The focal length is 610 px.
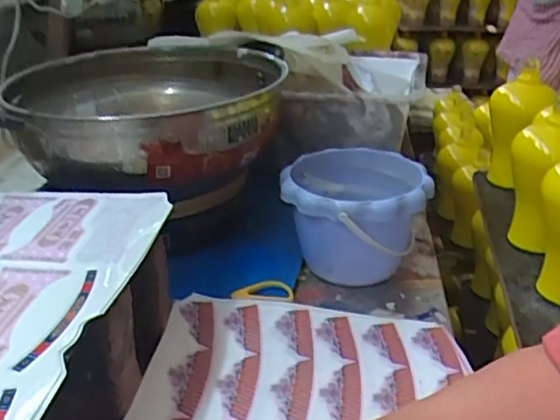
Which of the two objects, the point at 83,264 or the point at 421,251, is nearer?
the point at 83,264

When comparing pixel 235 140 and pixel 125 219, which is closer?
pixel 125 219

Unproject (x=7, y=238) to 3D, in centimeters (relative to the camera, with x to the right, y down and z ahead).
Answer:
(-22.6, 2.4, 49.6)

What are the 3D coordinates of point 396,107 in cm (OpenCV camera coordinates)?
(16.1, -14.2, 85.9)

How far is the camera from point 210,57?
0.878 meters

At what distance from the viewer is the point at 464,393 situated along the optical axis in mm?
326

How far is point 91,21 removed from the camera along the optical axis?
1.317 m

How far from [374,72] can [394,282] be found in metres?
0.448

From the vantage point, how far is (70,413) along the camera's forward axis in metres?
0.466

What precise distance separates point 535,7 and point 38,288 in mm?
1950

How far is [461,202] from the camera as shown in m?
1.423

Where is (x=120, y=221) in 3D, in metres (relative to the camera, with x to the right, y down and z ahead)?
(-0.135, 0.010, 0.512)

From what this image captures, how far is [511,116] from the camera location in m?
1.090

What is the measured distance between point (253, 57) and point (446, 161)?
32.58 inches

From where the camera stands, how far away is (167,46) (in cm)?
86.1

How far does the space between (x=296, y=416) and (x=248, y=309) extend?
144 millimetres

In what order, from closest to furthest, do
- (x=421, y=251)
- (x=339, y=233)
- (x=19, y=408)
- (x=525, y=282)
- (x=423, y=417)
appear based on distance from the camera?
1. (x=423, y=417)
2. (x=19, y=408)
3. (x=339, y=233)
4. (x=421, y=251)
5. (x=525, y=282)

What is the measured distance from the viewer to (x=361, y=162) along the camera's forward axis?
740 mm

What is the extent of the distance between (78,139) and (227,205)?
19.3cm

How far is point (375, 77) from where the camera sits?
1001mm

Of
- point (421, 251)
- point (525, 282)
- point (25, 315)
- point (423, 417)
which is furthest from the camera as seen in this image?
point (525, 282)

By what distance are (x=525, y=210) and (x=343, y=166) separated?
0.314 meters

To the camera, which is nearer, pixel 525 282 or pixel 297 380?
pixel 297 380
